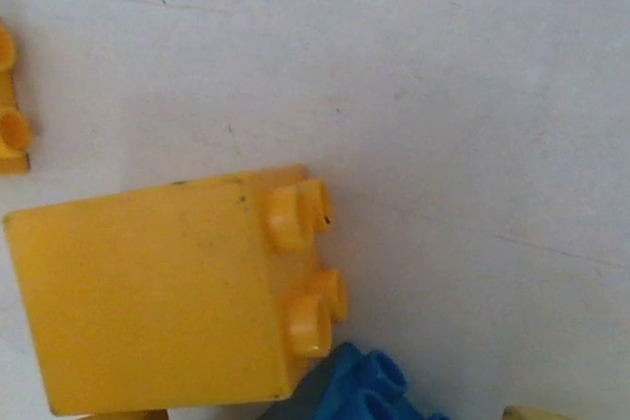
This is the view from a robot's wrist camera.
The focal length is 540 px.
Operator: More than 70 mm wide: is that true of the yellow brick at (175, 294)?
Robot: nope
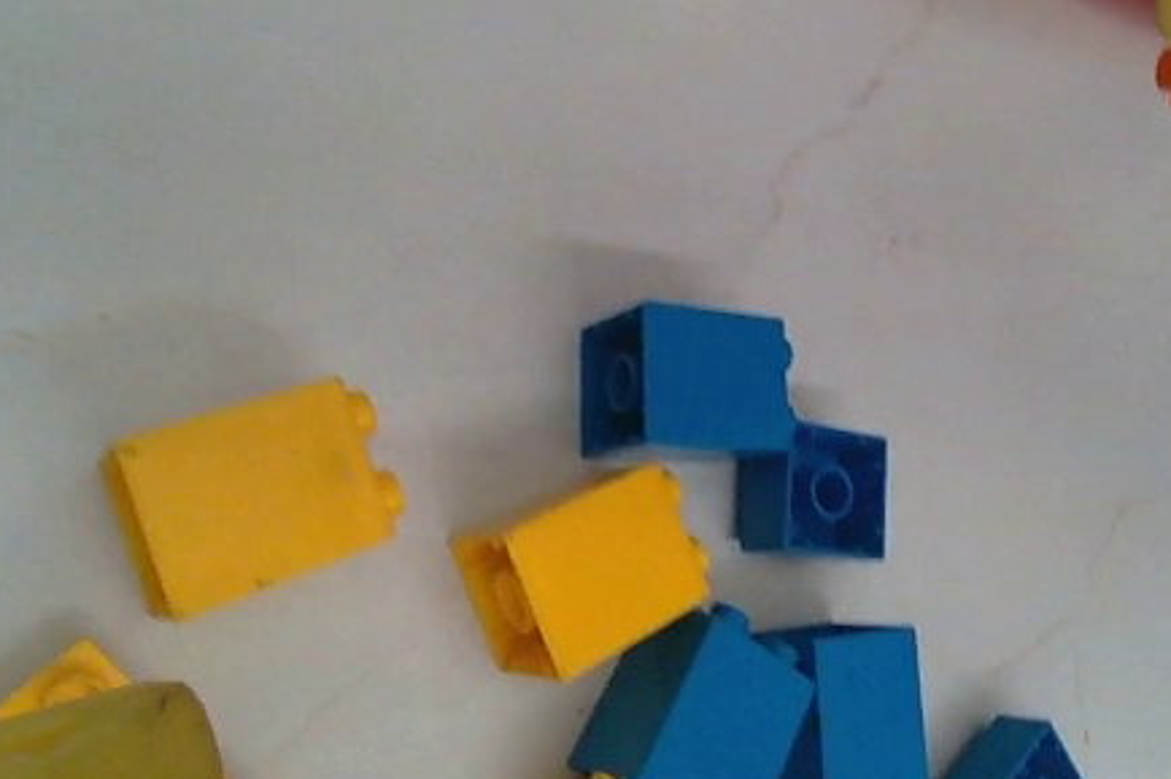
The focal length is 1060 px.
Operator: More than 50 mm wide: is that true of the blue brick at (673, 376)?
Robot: nope
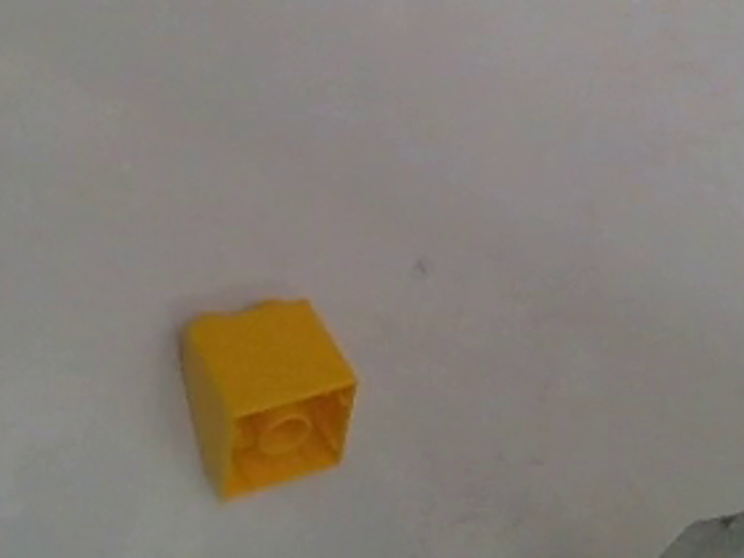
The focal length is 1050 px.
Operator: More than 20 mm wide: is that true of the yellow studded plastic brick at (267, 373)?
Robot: yep
